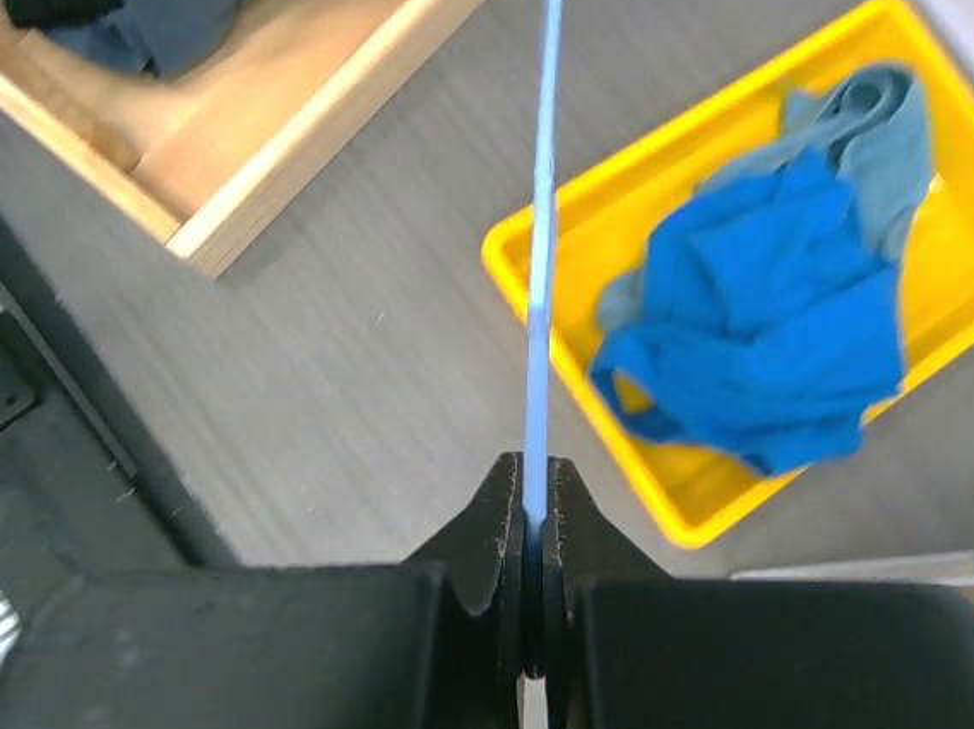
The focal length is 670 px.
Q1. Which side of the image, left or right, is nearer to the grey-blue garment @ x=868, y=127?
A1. Right

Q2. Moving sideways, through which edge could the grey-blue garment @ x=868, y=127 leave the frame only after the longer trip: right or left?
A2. Left

